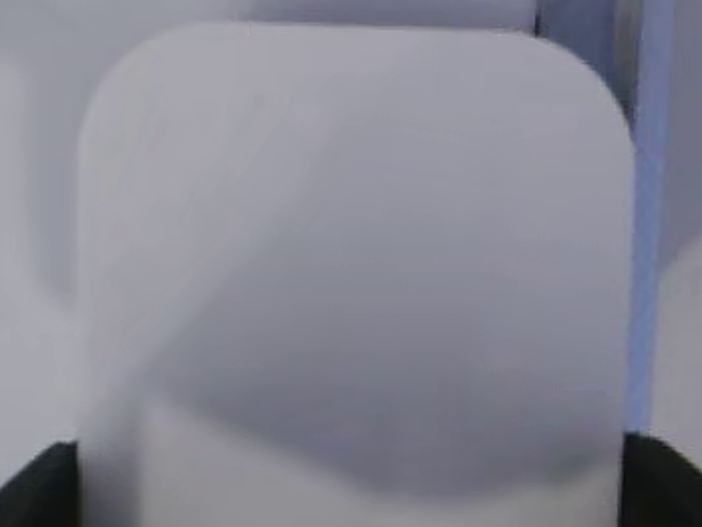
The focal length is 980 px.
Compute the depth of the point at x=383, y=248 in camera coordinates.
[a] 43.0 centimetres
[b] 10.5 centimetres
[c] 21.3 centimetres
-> b
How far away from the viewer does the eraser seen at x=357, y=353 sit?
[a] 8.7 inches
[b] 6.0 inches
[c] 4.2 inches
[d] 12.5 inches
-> c
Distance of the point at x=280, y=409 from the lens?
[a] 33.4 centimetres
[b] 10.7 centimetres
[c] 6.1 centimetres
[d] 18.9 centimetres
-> b
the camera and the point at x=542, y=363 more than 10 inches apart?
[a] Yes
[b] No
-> b
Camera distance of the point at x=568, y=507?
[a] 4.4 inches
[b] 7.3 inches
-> a
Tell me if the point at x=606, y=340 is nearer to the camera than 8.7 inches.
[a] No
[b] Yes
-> b
